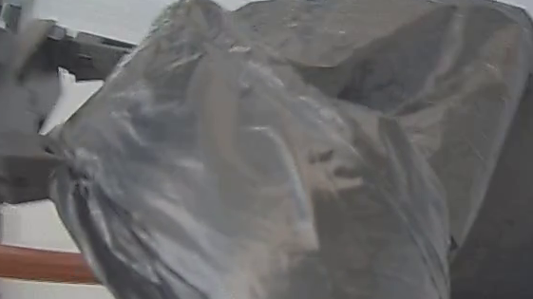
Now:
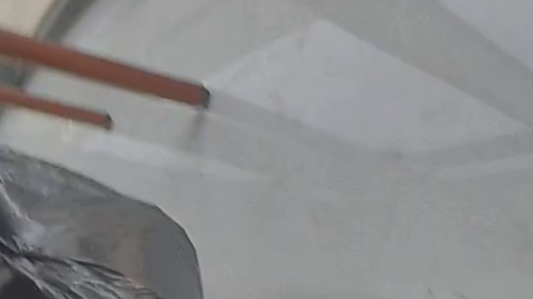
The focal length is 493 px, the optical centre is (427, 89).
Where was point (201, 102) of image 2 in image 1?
out of view
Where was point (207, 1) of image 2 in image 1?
out of view
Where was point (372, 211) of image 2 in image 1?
out of view
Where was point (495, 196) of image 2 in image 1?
out of view
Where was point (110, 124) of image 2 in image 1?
out of view
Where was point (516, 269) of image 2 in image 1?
out of view
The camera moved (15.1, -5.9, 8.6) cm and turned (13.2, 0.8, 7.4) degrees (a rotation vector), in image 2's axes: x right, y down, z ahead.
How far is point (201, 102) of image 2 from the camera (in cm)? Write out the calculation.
Match in image 1: out of view, so can't triangulate
Depth ~ 51.4 cm
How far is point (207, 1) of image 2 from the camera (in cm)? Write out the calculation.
Match in image 1: out of view, so can't triangulate
Depth ~ 59.8 cm
